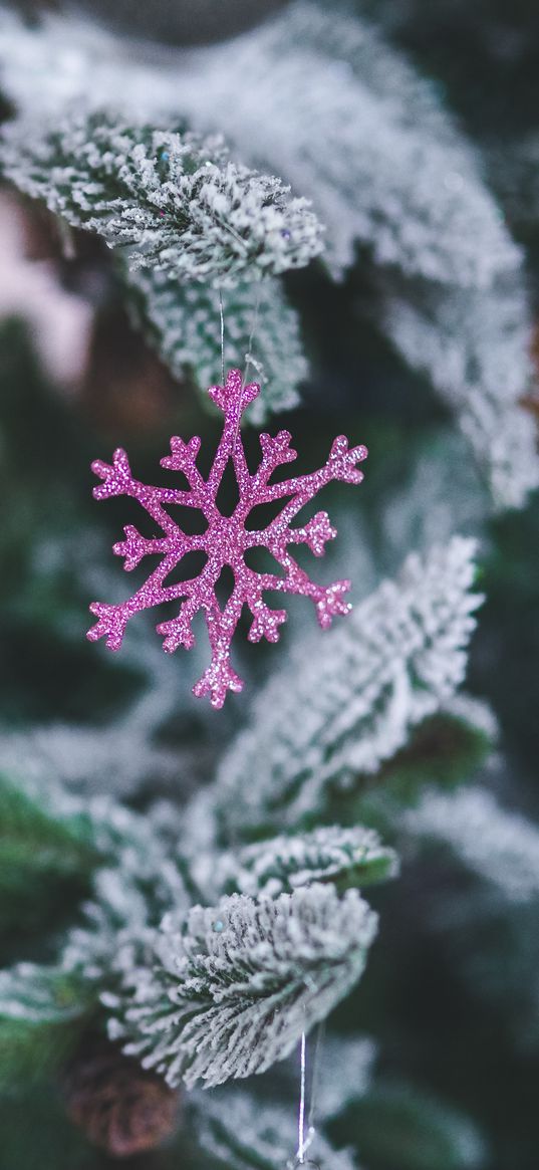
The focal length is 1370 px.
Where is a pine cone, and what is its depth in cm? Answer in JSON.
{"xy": [117, 1099], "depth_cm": 43.5}
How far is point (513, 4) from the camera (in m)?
0.533
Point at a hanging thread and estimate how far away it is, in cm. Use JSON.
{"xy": [302, 1104], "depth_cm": 38.9}
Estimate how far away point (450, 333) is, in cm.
48.4
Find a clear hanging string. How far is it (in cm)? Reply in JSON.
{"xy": [252, 338], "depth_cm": 42.2}
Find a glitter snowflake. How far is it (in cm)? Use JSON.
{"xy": [226, 540], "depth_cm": 40.8}
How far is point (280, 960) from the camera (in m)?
0.343
